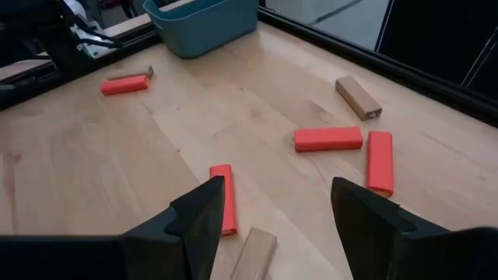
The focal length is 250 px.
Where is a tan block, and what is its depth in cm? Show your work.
Pixel: (254, 255)
Edge pixels: (240, 252), (270, 263)
Span in the image = √((270 − 240)² + (263 − 252)²) = 32 px
Physical span ≈ 2.7 cm
Distance from the camera = focal length × physical span ÷ span in the image = 250 × 2.7 ÷ 32 = 21.1 cm
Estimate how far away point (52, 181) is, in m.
0.31
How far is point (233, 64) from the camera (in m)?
0.44
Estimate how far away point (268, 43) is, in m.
0.47
